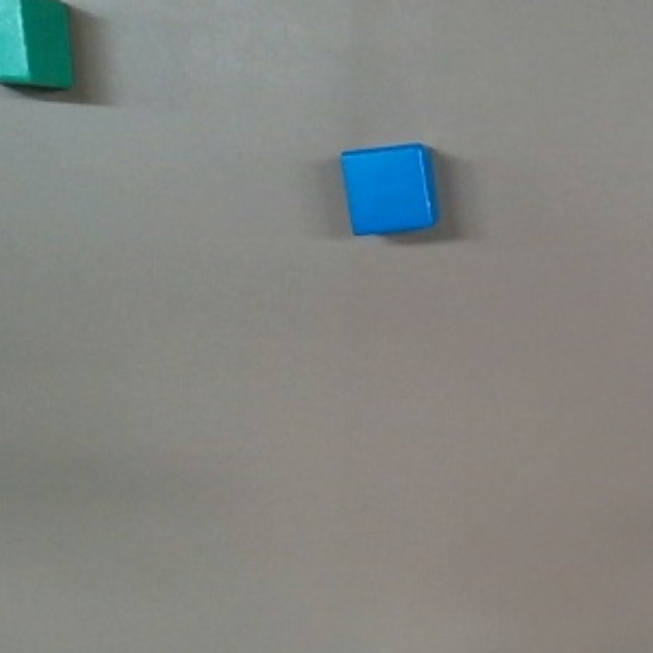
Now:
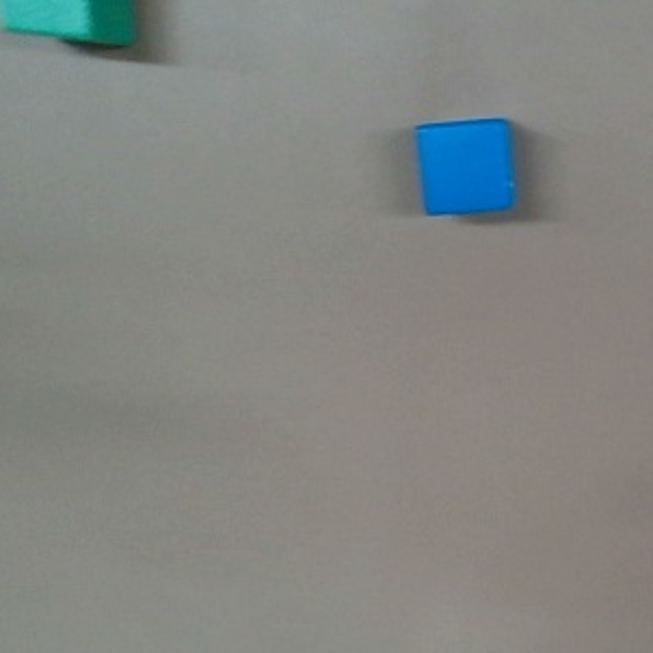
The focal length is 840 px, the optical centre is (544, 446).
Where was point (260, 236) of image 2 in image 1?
[199, 263]
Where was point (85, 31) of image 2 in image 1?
[25, 74]
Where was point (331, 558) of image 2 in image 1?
[279, 574]
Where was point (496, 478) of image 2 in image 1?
[435, 488]
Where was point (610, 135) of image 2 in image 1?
[525, 157]
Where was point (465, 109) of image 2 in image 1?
[389, 137]
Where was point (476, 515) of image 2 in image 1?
[418, 524]
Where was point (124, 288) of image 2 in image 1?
[68, 317]
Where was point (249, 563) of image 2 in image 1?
[199, 582]
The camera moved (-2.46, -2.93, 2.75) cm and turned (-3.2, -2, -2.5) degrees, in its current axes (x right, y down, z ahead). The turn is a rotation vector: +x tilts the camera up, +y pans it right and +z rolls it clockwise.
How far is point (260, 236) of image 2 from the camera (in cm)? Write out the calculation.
Same point in image 1: (199, 263)
Lens distortion: small
With the camera's turn undone = (199, 263) rotated by (3.2, 2, 2.5) degrees = (237, 202)
Parallax in y = 202 − 236 = -34 px
Pixels from centre = 202 − 446 = -244 px
Depth = (focal length × move down − pixels from centre × move ahead) ÷ parallax = (840 × (-2.93) − (-244) × 2.75) ÷ (-34) = (-2461.2 − (-671)) ÷ (-34) = -1790.2 ÷ (-34) = 52.7 cm
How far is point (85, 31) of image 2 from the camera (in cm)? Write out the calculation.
Same point in image 1: (25, 74)
Lens distortion: small
With the camera's turn undone = (25, 74) rotated by (3.2, 2, 2.5) degrees = (69, 3)
Parallax in y = 3 − 31 = -28 px
Pixels from centre = 3 − 446 = -443 px
Depth = (focal length × move down − pixels from centre × move ahead) ÷ parallax = (840 × (-2.93) − (-443) × 2.75) ÷ (-28) = (-2461.2 − (-1218.25)) ÷ (-28) = -1242.95 ÷ (-28) = 44.4 cm
